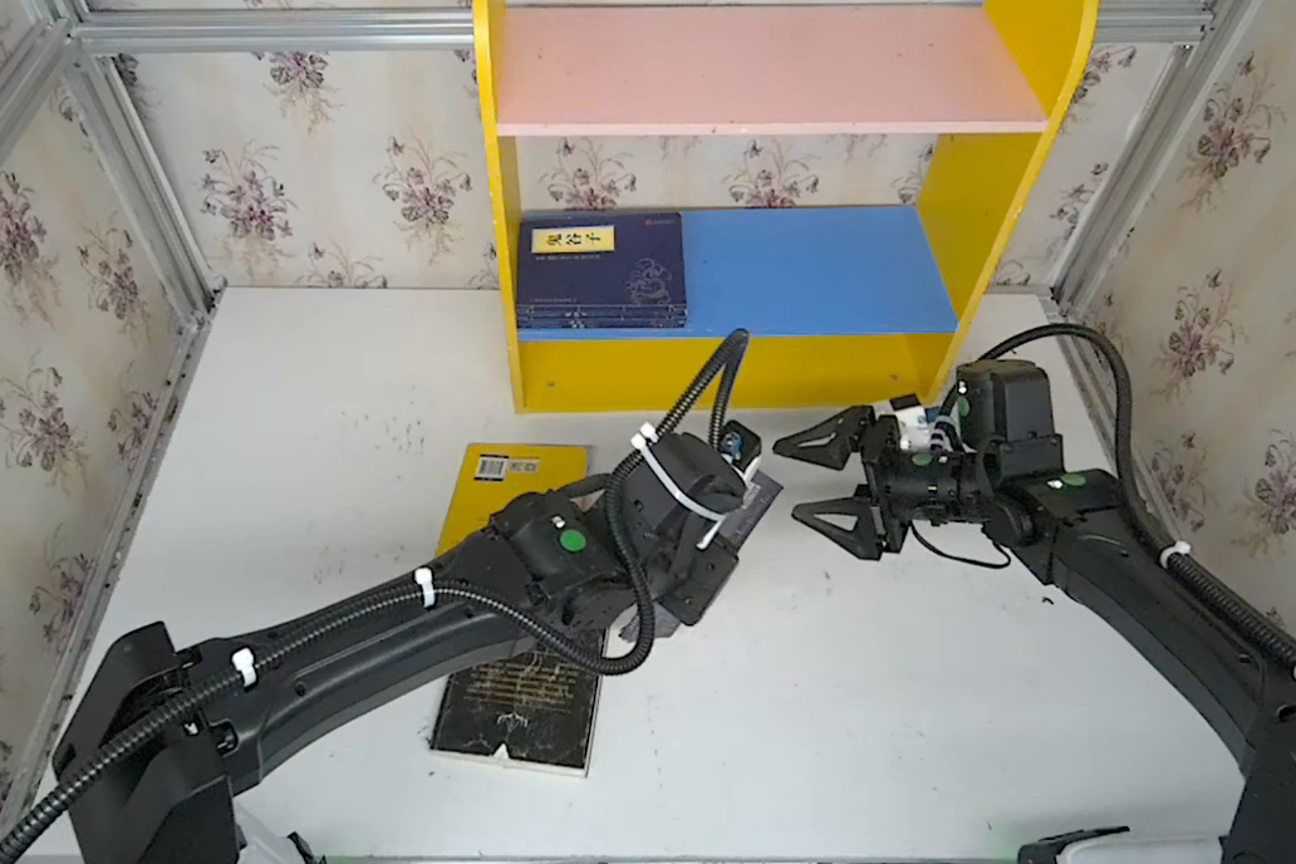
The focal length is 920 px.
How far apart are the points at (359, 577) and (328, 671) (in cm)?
52.6
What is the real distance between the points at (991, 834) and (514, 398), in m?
0.652
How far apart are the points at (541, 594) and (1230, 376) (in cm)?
88.2
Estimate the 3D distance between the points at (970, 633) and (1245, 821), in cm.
51.3
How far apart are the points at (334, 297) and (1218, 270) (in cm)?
108.1
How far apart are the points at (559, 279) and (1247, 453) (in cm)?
74.3
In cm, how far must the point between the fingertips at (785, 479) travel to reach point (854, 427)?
9.6
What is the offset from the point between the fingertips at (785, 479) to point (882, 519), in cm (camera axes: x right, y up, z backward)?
6.6, -2.5, 7.0
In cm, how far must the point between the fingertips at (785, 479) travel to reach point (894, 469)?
10.8
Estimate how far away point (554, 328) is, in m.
0.998
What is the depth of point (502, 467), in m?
1.032
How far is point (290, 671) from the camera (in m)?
0.445
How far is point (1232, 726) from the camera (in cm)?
47.7
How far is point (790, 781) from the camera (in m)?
0.839
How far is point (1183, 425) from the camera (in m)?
1.074
